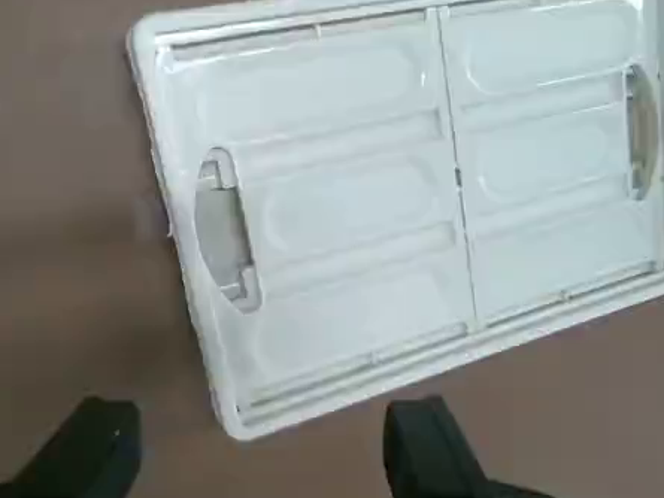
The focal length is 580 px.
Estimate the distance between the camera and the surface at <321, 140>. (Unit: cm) approx. 38.5 cm
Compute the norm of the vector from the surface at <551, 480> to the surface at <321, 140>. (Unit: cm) approx. 38.2 cm
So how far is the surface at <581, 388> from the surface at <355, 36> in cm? approx. 37.1 cm
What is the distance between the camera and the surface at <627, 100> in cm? approx. 47.3 cm
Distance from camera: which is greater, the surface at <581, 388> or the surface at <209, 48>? the surface at <581, 388>
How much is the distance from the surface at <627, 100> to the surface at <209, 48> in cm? approx. 33.9 cm
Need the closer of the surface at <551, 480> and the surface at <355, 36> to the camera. the surface at <355, 36>
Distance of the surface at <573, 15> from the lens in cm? approx. 43.7 cm
